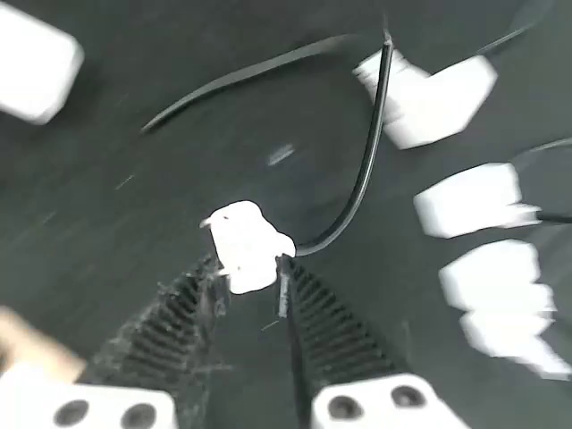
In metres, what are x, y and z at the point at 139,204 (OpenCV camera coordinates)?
(-0.067, -0.002, 0.194)

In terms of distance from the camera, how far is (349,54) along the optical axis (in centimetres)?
23.2

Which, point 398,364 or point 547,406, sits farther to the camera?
point 547,406

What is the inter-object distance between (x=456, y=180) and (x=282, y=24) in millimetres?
153

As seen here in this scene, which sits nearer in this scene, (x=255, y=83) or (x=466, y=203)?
(x=255, y=83)

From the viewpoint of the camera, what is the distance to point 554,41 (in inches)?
11.92

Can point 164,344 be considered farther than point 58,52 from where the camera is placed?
No

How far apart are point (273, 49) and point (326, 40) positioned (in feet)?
0.11

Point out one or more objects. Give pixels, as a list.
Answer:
- plug (246, 241)

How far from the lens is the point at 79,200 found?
0.18 metres

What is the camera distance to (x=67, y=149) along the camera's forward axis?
0.18 meters

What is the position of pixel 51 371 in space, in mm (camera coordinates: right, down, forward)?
(-104, 73, 184)

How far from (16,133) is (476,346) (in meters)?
0.31

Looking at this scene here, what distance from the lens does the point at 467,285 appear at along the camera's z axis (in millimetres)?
288

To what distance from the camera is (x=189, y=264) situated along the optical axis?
0.677 feet

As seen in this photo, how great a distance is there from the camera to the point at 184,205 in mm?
202

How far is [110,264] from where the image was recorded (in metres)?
0.19

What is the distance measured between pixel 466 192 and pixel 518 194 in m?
0.05
